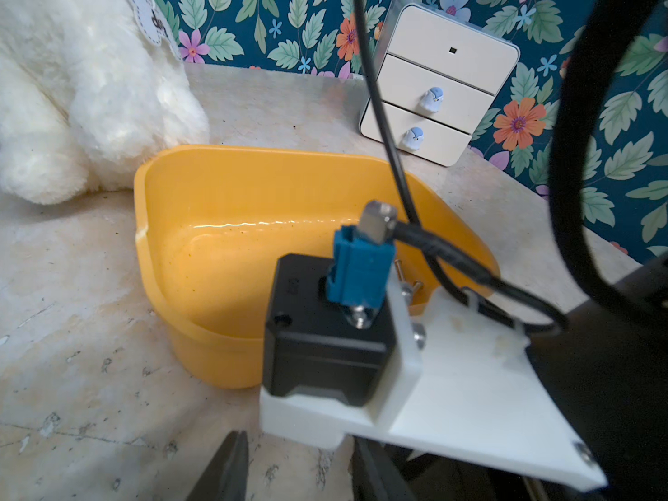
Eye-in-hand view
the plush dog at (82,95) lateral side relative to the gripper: Left
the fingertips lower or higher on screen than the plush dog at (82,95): Lower
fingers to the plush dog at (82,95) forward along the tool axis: 12 centimetres
